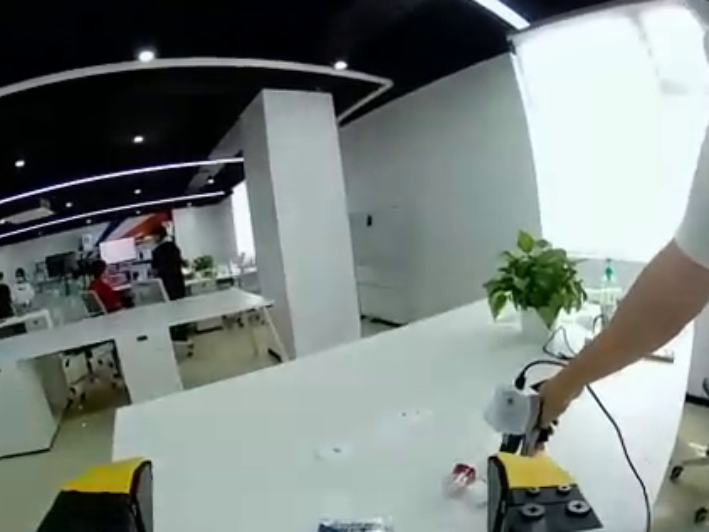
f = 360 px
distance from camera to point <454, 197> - 10.1 feet
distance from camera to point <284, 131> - 9.4 feet
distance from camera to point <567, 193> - 7.4 feet
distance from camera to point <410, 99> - 10.7 feet
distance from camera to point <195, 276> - 16.6 feet
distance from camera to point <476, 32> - 7.8 feet
